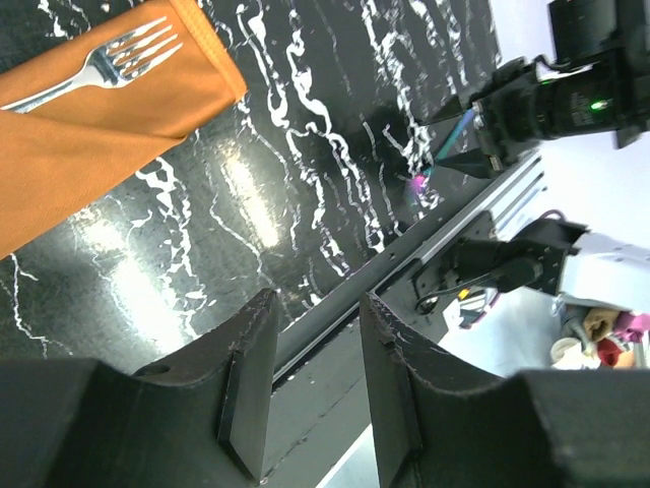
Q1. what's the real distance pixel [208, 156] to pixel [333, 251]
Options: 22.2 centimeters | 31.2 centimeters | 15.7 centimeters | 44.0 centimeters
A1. 15.7 centimeters

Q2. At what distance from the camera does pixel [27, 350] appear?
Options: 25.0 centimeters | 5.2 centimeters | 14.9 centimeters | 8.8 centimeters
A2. 25.0 centimeters

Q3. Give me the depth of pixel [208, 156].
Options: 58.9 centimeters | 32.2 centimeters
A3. 32.2 centimeters

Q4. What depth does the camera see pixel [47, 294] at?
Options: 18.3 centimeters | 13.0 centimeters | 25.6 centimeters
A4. 25.6 centimeters

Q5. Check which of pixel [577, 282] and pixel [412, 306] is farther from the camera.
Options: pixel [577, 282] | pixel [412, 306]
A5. pixel [412, 306]

